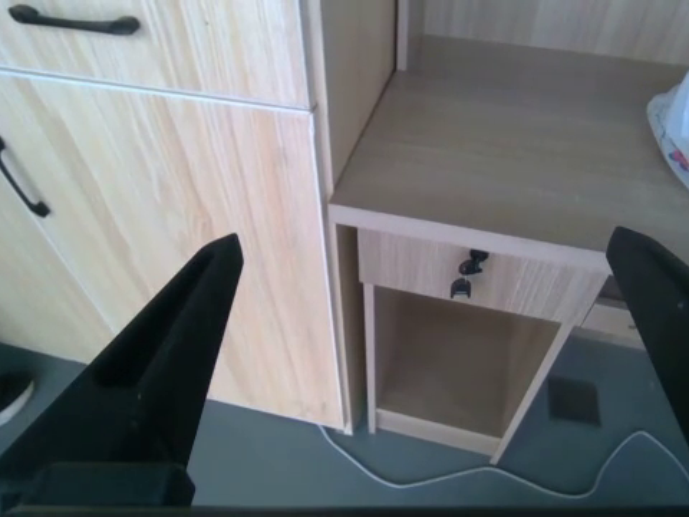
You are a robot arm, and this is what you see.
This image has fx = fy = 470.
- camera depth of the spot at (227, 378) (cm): 95
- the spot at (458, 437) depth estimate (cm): 96
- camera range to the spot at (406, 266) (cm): 58
